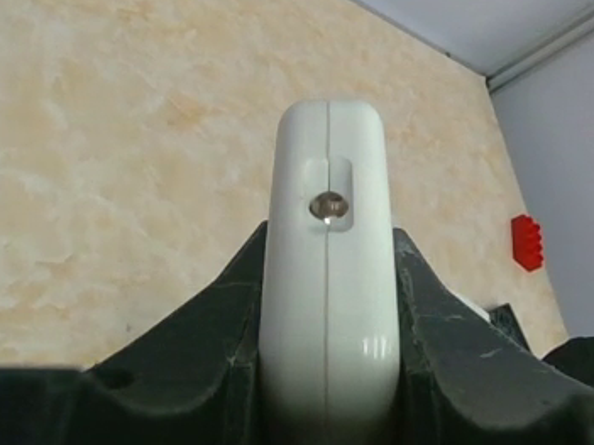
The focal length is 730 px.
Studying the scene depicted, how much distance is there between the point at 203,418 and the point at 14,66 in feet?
1.55

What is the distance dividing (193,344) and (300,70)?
2.133 feet

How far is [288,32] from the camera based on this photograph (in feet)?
2.39

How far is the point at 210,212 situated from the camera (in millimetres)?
556

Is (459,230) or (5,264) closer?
(5,264)

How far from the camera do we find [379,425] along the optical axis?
0.295 ft

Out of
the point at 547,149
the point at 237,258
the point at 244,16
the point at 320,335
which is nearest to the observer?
the point at 320,335

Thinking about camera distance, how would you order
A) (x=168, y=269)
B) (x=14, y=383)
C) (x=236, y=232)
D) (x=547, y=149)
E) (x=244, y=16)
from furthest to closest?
(x=547, y=149) > (x=244, y=16) > (x=236, y=232) > (x=168, y=269) > (x=14, y=383)

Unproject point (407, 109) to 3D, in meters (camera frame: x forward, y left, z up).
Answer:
(0.836, -0.128, 0.132)

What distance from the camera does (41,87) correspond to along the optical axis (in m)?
0.49

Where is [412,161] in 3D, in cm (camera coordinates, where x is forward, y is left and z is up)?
(79.3, -12.6, 6.8)

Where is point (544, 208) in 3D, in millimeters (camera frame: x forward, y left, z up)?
(998, -342, 20)

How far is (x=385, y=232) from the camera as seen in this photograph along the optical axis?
0.10 meters

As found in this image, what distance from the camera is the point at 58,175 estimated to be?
1.557 feet

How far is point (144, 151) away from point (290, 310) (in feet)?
1.51

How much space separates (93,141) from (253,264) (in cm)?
41.1

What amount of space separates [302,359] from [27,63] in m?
0.46

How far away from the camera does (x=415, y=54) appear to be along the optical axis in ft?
3.00

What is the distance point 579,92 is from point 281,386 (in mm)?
1005

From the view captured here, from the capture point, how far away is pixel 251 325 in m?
0.10

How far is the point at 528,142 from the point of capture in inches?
40.79

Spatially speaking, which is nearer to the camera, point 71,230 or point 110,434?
point 110,434

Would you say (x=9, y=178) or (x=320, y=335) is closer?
(x=320, y=335)
